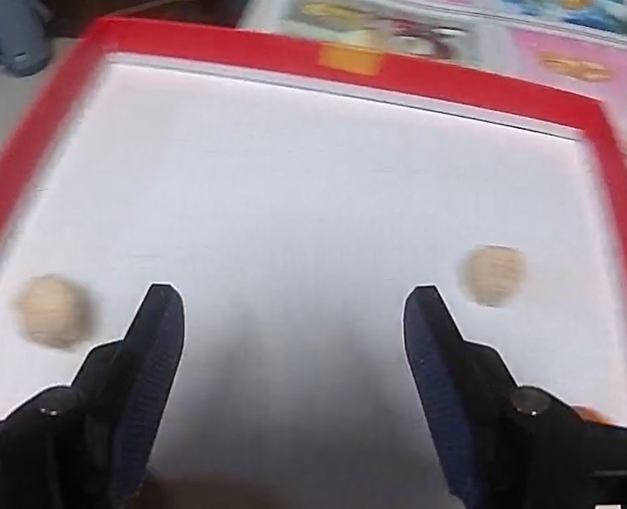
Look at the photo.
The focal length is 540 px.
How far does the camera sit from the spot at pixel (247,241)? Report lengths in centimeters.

20.4

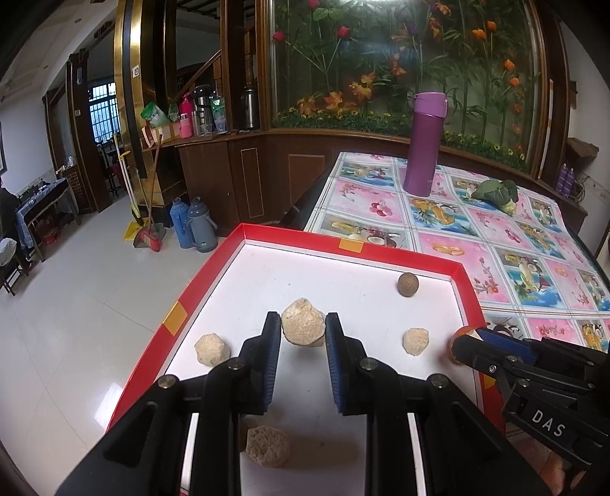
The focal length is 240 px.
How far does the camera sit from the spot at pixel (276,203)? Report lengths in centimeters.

159.5

